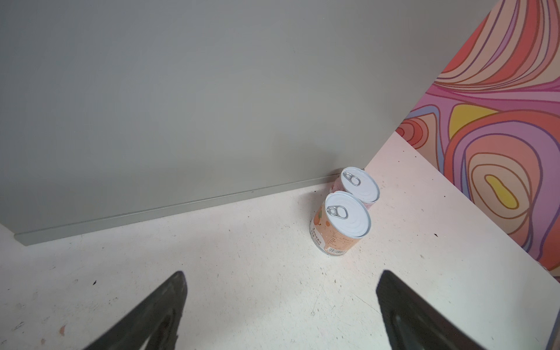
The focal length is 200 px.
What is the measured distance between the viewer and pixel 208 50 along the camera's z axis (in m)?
0.152

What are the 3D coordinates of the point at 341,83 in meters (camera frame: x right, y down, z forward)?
(0.070, -0.098, 0.231)

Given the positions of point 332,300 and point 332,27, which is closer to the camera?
point 332,27

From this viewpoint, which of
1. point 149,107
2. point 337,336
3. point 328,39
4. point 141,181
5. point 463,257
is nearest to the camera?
point 149,107

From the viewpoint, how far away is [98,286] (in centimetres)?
20.9

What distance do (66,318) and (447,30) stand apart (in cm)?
50.9

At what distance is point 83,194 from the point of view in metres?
0.198

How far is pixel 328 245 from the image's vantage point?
11.62 inches

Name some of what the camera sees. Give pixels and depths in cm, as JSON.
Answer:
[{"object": "orange can", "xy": [342, 224], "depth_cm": 27.8}]

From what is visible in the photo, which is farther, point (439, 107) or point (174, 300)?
point (439, 107)

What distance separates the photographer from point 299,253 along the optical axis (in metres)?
0.298

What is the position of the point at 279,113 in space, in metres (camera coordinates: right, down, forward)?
(-0.002, -0.063, 0.226)

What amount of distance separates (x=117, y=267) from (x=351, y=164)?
393mm

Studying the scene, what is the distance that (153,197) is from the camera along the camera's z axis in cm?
24.1

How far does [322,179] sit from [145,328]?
35.3 cm

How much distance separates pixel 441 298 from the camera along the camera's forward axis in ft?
1.045

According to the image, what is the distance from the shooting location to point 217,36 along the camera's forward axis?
0.147 m

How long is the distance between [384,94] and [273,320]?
12.48 inches
